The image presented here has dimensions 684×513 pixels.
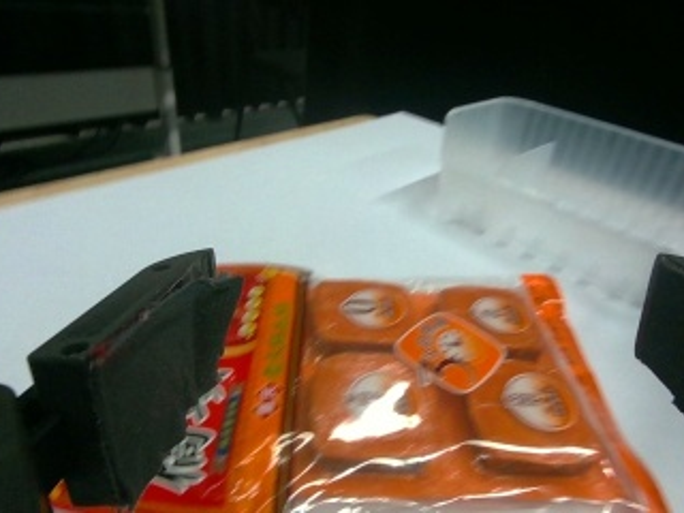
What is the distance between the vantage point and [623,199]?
1.416 feet

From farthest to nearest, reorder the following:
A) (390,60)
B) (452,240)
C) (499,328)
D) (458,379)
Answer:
(390,60) → (452,240) → (499,328) → (458,379)

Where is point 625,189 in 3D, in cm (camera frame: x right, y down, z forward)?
(27.7, -6.6, 42.8)

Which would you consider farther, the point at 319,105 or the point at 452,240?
the point at 319,105

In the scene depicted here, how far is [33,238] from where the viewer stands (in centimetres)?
35.7

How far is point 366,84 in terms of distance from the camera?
156.1 centimetres

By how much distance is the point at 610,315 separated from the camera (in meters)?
0.327

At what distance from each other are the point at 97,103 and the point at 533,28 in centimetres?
142.0

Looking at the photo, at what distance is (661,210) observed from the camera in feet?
1.349

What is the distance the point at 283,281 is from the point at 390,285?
70 millimetres

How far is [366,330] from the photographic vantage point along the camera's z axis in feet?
0.857

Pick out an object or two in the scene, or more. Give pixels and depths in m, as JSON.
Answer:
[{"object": "bag", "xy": [415, 394], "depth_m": 0.226}, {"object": "tray", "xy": [595, 197], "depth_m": 0.449}]

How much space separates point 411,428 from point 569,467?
7.5 centimetres

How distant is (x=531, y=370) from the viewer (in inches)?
9.59

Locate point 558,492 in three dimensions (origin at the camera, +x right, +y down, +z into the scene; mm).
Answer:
(98, 107, 199)

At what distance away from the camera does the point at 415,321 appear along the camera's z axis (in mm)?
271

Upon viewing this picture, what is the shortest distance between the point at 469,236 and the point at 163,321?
37.0 centimetres

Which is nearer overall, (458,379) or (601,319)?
(458,379)
